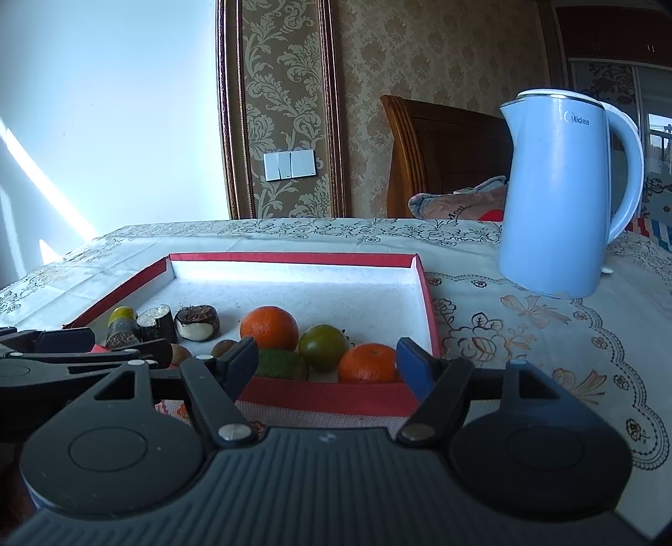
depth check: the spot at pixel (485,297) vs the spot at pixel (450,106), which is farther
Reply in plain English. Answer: The spot at pixel (450,106) is further.
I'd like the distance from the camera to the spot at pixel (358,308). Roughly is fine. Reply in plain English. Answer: Around 29 cm.
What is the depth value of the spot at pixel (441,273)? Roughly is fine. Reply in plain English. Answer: The depth is 36 cm.
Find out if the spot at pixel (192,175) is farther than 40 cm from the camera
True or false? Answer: True.
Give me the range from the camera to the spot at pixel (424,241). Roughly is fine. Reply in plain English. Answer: Its depth is about 47 cm.
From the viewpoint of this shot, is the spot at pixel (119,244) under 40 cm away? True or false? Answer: False.
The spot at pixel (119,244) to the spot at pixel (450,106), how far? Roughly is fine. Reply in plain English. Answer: Roughly 150 cm.
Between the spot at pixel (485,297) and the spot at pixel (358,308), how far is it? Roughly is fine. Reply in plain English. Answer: ~14 cm
